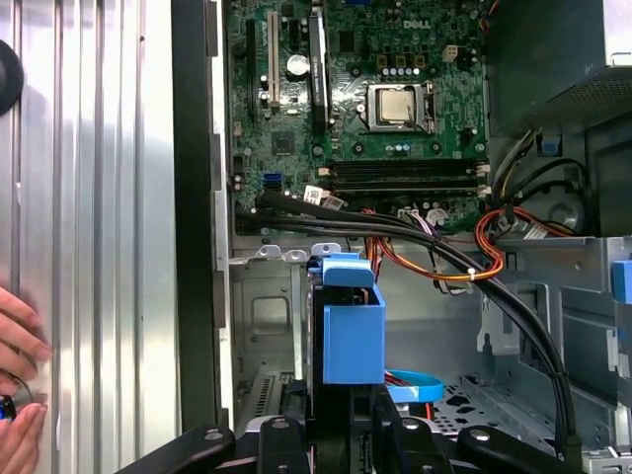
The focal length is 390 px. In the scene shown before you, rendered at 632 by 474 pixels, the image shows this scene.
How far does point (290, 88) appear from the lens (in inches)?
14.49

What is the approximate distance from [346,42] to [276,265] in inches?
8.79

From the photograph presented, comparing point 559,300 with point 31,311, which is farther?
point 31,311

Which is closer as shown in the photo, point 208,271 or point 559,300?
point 208,271

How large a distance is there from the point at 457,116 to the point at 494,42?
0.077 m

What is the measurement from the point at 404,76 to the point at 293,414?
34.0 cm

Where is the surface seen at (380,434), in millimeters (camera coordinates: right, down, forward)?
(19, 57, 114)

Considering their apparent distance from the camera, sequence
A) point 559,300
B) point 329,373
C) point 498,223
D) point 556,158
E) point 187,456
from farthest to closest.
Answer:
1. point 556,158
2. point 498,223
3. point 559,300
4. point 329,373
5. point 187,456

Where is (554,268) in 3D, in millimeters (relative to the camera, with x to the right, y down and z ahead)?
(173, 19, 281)

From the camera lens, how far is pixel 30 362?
366mm

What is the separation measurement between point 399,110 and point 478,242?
142 millimetres

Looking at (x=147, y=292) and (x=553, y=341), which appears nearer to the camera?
(x=553, y=341)

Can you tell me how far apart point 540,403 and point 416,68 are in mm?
309

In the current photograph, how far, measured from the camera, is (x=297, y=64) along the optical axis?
36.3 cm

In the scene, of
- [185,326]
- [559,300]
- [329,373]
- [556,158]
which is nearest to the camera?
[329,373]

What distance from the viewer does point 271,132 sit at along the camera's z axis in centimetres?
36.7

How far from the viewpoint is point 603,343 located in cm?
23.4

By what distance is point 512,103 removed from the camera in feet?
1.134

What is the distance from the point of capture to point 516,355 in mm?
332

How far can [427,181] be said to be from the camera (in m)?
0.366

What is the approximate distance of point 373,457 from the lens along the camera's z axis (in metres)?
0.123

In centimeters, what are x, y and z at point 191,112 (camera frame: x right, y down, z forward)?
(-6.8, -7.0, 21.0)

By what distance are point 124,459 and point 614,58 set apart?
20.13 inches
